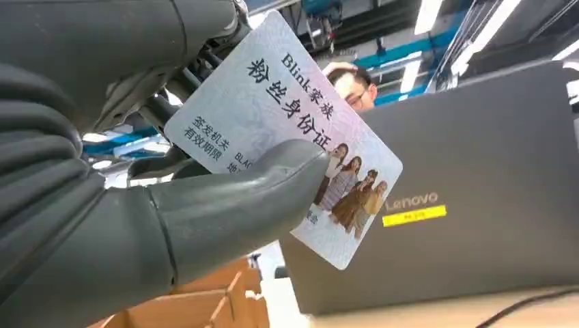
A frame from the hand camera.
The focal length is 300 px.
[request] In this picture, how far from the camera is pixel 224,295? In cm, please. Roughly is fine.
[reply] 22cm.
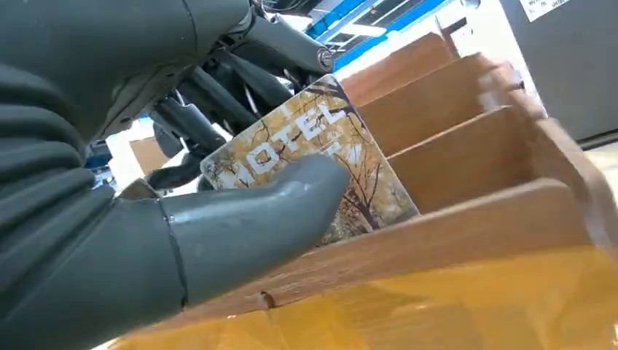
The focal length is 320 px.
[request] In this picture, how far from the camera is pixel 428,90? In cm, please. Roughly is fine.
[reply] 18cm.
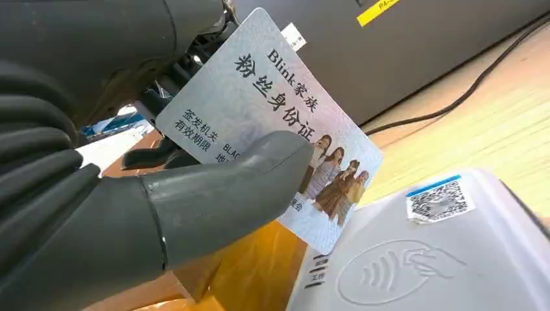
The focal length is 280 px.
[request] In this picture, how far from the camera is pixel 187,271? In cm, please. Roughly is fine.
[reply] 12cm.
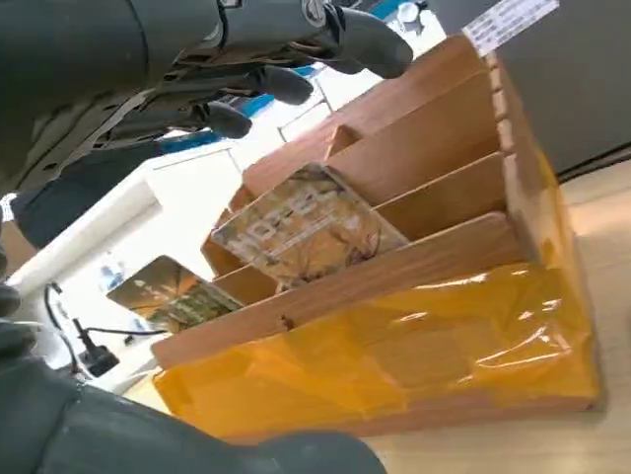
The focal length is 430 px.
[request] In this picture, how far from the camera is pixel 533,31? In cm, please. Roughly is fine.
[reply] 32cm.
